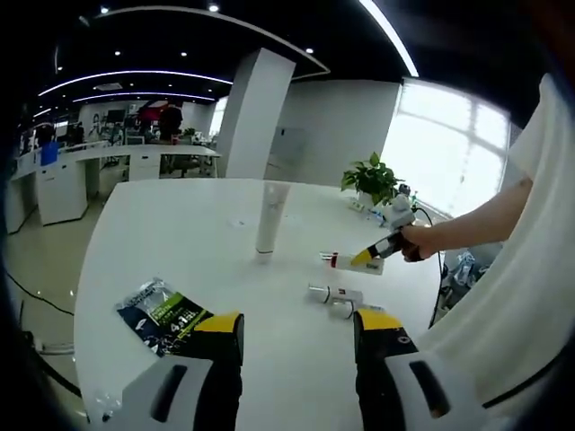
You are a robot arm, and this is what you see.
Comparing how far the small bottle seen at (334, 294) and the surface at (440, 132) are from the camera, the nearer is the small bottle seen at (334, 294).
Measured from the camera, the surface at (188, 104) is 454.7 centimetres away.
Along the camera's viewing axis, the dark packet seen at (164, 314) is 22.4 centimetres out.
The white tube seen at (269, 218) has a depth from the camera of 38.6 centimetres.
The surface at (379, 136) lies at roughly 229.1 centimetres from the camera.
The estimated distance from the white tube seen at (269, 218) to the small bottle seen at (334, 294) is 20.2 centimetres.
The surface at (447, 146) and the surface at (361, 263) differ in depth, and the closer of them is the surface at (361, 263).
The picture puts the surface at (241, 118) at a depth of 227.4 centimetres.
